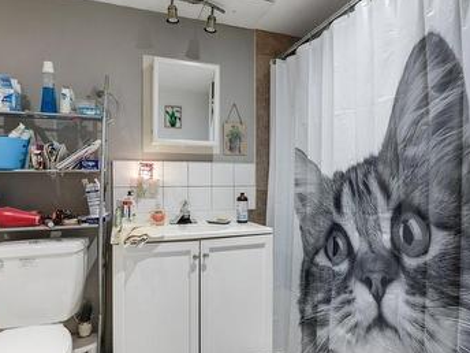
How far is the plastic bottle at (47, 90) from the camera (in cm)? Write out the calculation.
Endpoints: (48, 60), (48, 113)
Real size: about 27.9 cm
Size in pixels = 113 - 60 = 53 px
Focal length: about 300 px
Distance from the camera = focal length * real size / size in pixels = 300 * 27.9 / 53 = 157.9 cm
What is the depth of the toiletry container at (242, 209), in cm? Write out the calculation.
Endpoints: (242, 192), (242, 223)
Real size: about 20.6 cm
Size in pixels = 223 - 192 = 31 px
Distance from the camera = focal length * real size / size in pixels = 300 * 20.6 / 31 = 199.4 cm
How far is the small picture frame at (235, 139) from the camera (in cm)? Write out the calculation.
Endpoints: (235, 122), (235, 155)
Real size: about 23.6 cm
Size in pixels = 155 - 122 = 33 px
Distance from the camera = focal length * real size / size in pixels = 300 * 23.6 / 33 = 214.5 cm
